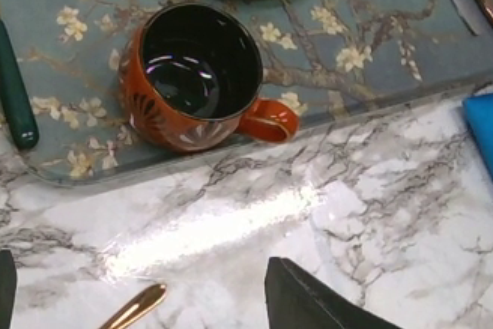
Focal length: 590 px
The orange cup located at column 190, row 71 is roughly 8.1 centimetres across.
